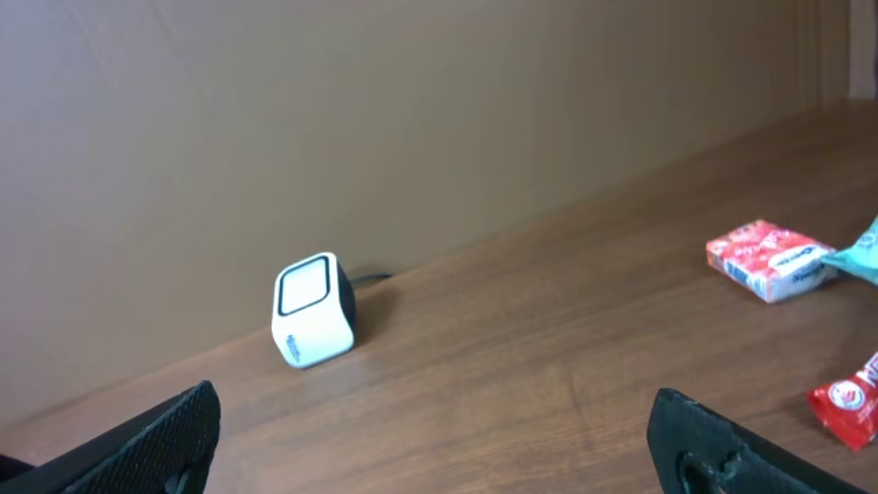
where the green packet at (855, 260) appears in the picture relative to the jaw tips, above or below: above
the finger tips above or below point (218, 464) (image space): above
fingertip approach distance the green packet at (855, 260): 19.8 centimetres
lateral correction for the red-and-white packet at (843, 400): right
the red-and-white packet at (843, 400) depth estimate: 24.0 centimetres
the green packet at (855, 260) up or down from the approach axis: down
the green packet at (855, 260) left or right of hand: right
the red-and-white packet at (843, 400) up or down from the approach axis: down
